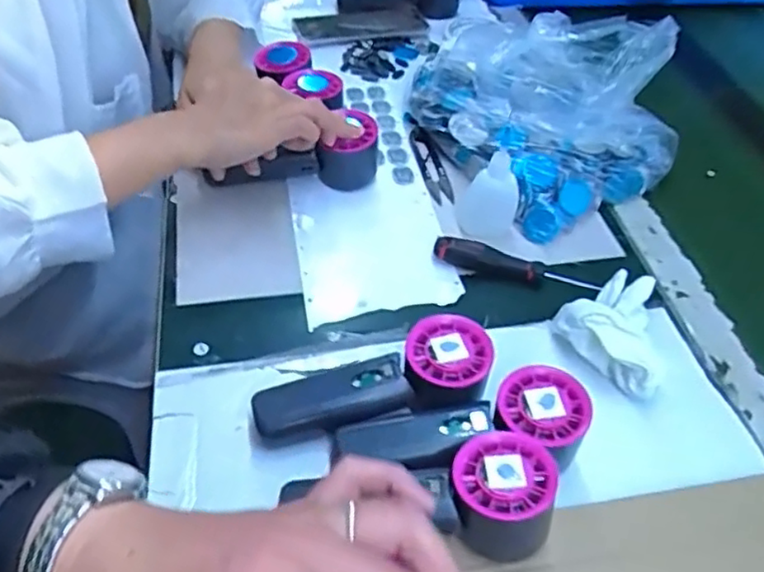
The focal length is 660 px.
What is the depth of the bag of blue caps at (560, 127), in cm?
63.9
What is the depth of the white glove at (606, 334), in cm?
49.2
